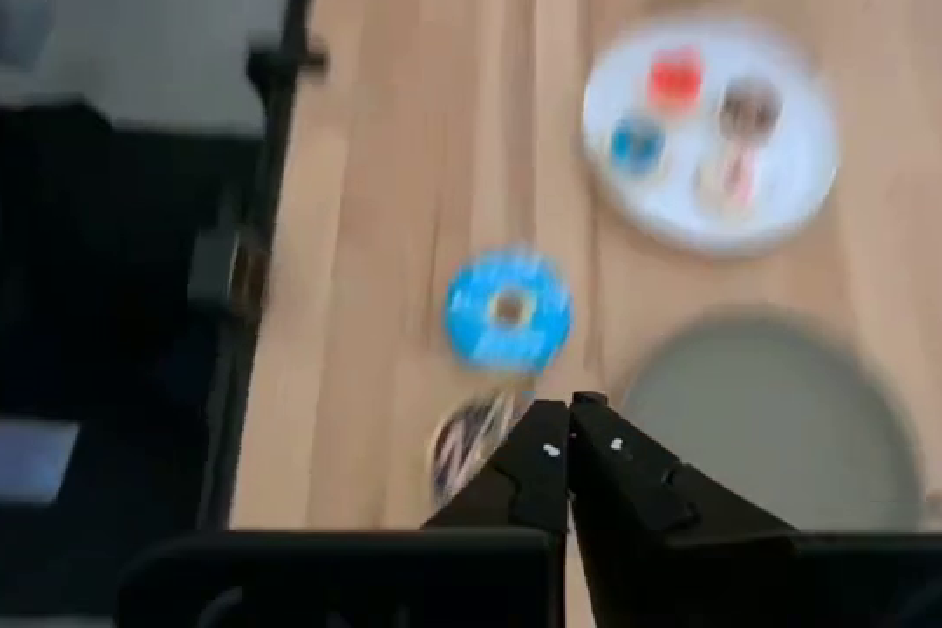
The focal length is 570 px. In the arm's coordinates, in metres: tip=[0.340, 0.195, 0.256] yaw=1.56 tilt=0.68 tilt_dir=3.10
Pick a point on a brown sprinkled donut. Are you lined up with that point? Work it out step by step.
Brown sprinkled donut: pixel (470, 442)
Spot straight below the gripper: (519, 475)
Offset right in the picture ~ -0.030 m
Offset up in the picture ~ 0.018 m
Picture right, in the arm's axes = (cos(yaw), sin(yaw)) = (cos(1.56), sin(1.56)) = (0.011, 1.000)
Picture up, in the arm's axes = (-sin(yaw), cos(yaw)) = (-1.000, 0.011)
Move = offset right * picture right + offset up * picture up = -0.030 * (0.011, 1.000) + 0.018 * (-1.000, 0.011) = (-0.018, -0.030) m
Goal = tip + move = (0.340, 0.195) + (-0.018, -0.030) = (0.322, 0.165) m
Length of the move = sqrt((-0.018)**2 + (-0.030)**2) = 0.035 m
Lined up (within 0.02 m)? 0.035 >= 0.02, so no
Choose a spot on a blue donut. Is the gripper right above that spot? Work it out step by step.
Blue donut: pixel (508, 309)
Spot straight below the gripper: (519, 475)
Offset right in the picture ~ -0.007 m
Offset up in the picture ~ 0.102 m
Picture right, in the arm's axes = (cos(yaw), sin(yaw)) = (cos(1.56), sin(1.56)) = (0.011, 1.000)
Picture up, in the arm's axes = (-sin(yaw), cos(yaw)) = (-1.000, 0.011)
Move = offset right * picture right + offset up * picture up = -0.007 * (0.011, 1.000) + 0.102 * (-1.000, 0.011) = (-0.102, -0.006) m
Goal = tip + move = (0.340, 0.195) + (-0.102, -0.006) = (0.238, 0.189) m
Length of the move = sqrt((-0.102)**2 + (-0.006)**2) = 0.102 m
Lined up (within 0.02 m)? 0.102 >= 0.02, so no
